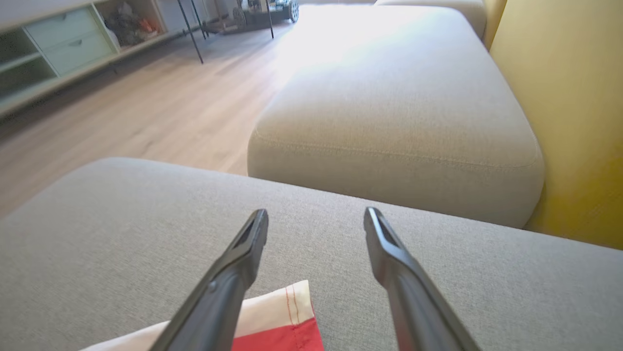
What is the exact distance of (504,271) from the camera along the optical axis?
0.212 metres

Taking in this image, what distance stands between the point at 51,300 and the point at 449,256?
392 mm

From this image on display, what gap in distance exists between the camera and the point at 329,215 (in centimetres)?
27.6

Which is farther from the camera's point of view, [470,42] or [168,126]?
[168,126]

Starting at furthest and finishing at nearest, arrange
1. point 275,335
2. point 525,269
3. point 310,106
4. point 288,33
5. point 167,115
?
point 288,33 → point 167,115 → point 310,106 → point 525,269 → point 275,335

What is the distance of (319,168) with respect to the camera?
17.51 inches

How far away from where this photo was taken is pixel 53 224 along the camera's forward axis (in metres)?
0.305

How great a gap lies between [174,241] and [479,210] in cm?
44.5

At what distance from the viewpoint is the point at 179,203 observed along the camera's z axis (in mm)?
308

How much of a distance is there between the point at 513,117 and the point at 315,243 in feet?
1.386

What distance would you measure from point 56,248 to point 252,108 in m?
1.110

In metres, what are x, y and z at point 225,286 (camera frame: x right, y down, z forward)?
(-0.025, 0.026, 0.068)

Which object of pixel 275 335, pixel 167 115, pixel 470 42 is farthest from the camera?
pixel 167 115

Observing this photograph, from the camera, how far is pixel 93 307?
0.214 metres

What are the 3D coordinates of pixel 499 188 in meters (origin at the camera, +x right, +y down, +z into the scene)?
(0.292, -0.011, 0.369)

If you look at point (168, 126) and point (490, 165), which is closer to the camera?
point (490, 165)

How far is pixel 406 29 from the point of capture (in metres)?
0.784

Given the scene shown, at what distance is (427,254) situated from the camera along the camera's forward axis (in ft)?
0.752

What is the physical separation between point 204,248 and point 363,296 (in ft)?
0.544

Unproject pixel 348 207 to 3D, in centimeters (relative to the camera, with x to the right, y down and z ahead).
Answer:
(4.3, 1.4, 28.3)

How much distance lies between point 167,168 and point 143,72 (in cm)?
197.5

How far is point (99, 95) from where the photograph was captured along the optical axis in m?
1.579

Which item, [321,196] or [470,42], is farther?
[470,42]
